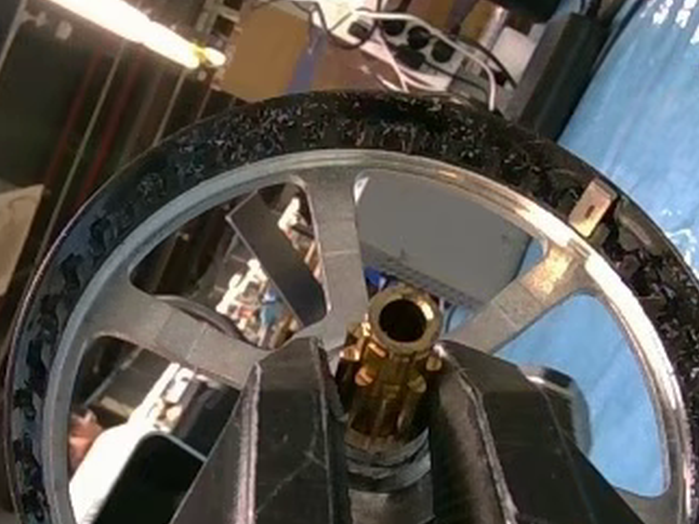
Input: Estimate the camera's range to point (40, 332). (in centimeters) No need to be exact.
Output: about 11cm
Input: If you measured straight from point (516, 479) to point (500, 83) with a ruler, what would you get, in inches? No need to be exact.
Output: about 43in
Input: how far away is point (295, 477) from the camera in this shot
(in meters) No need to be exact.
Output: about 0.07m
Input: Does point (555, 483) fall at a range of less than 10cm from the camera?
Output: yes
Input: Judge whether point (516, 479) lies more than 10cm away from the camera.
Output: no
